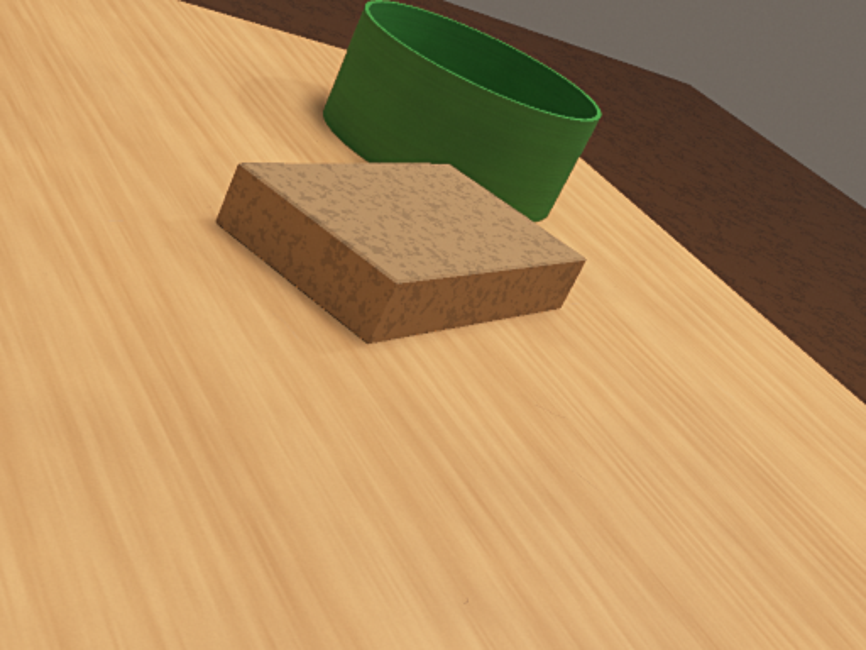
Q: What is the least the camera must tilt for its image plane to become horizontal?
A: 68°
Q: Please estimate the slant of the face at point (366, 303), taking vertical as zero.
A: 0°
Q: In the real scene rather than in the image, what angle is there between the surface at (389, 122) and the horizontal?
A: 89°
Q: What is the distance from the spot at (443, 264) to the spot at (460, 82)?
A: 13.0 centimetres
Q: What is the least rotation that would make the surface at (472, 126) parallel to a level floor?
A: 90°
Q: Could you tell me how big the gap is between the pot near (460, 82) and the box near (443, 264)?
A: 2.2 centimetres
